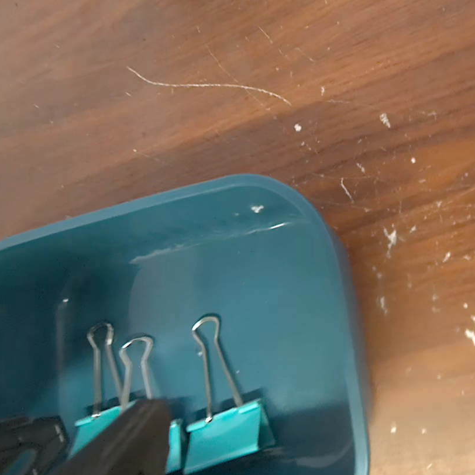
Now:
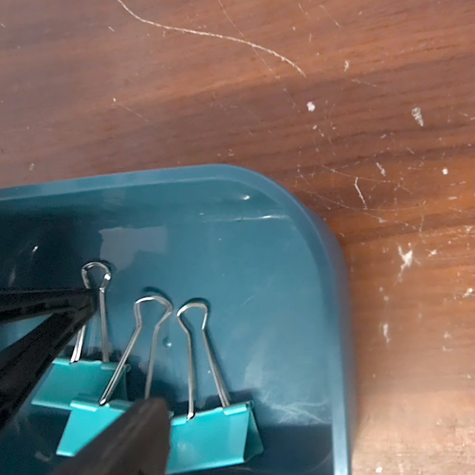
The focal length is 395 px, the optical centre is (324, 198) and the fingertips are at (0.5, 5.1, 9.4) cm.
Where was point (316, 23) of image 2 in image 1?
[295, 62]
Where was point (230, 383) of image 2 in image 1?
[242, 385]
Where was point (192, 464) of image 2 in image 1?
[207, 460]
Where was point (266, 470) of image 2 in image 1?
[291, 452]
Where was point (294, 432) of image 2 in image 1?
[314, 413]
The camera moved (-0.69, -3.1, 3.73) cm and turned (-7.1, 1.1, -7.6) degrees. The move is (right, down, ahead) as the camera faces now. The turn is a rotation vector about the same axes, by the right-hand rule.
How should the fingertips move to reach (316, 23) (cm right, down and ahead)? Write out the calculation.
Same point in image 1: (295, 62)
Lens distortion: small
Without the rotation = (295, 62) rotated by (7.1, -1.1, 7.6) degrees = (308, 1)
Parallax in y = 1 − 23 = -22 px
Pixels from centre = 1 − 198 = -197 px
Depth = (focal length × move down − pixels from centre × move ahead) ÷ parallax = (395 × (-3.1) − (-197) × 3.73) ÷ (-22) = (-1224.5 − (-734.81)) ÷ (-22) = -489.69 ÷ (-22) = 22.3 cm
Right of the camera ≈ -0.4 cm
Down from the camera ≈ -9.2 cm
From the fingertips = (right, down, depth) − fingertips = (-0.4, -9.2, 22.3) − (0.5, 5.1, 9.4) = (-0.9, -14.3, 12.9) cm
Between the fingers? no
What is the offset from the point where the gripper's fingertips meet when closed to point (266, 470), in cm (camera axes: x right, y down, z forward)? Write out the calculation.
Same point in image 1: (291, 452)
Lens distortion: small
Without the rotation = (291, 452) rotated by (7.1, -1.1, 7.6) degrees = (258, 382)
Parallax in y = 382 − 470 = -88 px
Pixels from centre = 382 − 198 = 184 px
Depth = (focal length × move down − pixels from centre × move ahead) ÷ parallax = (395 × (-3.1) − 184 × 3.73) ÷ (-88) = (-1224.5 − 686.32) ÷ (-88) = -1910.82 ÷ (-88) = 21.7 cm
Right of the camera ≈ -3.2 cm
Down from the camera ≈ 14.0 cm
From the fingertips = (right, down, depth) − fingertips = (-3.2, 14.0, 21.7) − (0.5, 5.1, 9.4) = (-3.7, 8.9, 12.3) cm
Between the fingers? no
